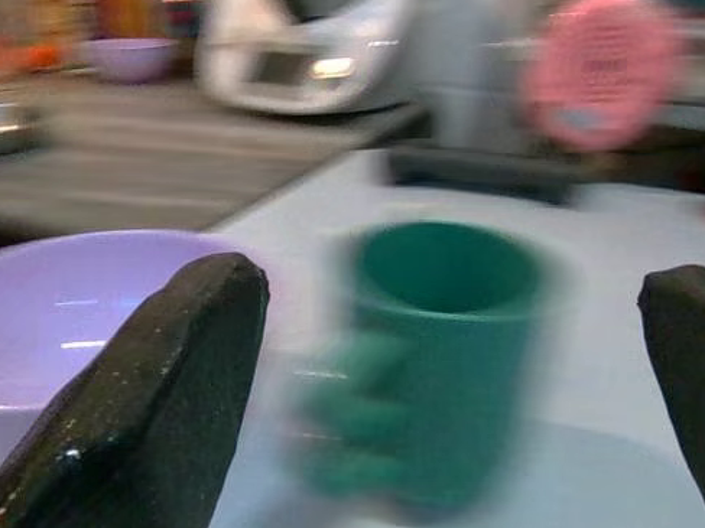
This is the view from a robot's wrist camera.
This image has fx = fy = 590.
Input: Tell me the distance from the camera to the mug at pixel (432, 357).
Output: 7.2 inches
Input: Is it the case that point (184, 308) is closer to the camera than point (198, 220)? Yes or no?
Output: yes
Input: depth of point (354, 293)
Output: 7.3 inches
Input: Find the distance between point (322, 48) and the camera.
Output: 31.8 inches
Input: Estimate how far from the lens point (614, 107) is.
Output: 22.1 inches
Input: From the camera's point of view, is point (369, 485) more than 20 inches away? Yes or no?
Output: no
